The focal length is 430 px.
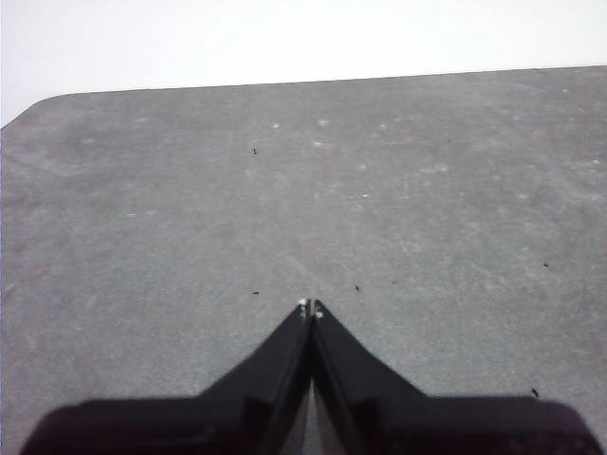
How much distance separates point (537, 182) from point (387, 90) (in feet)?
1.12

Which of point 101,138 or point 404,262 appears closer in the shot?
point 404,262

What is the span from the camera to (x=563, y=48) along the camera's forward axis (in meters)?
0.76

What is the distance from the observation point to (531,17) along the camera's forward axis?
2.343 feet

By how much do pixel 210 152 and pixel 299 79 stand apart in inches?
11.48

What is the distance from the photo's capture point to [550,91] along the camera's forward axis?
0.69 meters

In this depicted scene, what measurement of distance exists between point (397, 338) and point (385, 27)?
1.916 ft

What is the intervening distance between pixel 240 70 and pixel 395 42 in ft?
0.86

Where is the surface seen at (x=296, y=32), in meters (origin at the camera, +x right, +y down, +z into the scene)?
(-0.022, -0.311, 0.688)

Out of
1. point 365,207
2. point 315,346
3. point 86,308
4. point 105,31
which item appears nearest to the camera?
point 315,346

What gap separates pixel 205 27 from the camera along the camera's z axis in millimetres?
665

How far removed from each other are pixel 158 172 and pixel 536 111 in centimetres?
51.7

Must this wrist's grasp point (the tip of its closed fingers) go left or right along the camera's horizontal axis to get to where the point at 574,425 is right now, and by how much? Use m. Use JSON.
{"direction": "right", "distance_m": 0.033}

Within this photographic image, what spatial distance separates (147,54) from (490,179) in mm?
547

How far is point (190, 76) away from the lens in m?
0.71

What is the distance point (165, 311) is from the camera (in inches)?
11.81

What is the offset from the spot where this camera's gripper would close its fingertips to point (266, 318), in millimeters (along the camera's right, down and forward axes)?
(-30, 35, 160)

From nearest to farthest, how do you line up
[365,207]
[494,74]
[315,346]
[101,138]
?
[315,346], [365,207], [101,138], [494,74]

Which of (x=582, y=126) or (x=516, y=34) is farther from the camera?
(x=516, y=34)

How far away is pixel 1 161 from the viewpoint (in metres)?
0.51

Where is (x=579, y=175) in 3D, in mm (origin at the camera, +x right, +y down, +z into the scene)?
(281, -55, 453)

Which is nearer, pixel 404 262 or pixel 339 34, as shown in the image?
pixel 404 262

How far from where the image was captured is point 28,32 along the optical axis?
639 millimetres

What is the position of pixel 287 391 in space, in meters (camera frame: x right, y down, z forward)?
(-0.005, 0.034, 0.089)

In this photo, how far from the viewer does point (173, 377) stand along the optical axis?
255 millimetres

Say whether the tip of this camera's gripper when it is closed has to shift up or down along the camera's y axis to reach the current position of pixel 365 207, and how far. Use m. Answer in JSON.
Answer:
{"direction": "up", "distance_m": 0.047}

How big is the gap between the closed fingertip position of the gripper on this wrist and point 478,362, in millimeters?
171
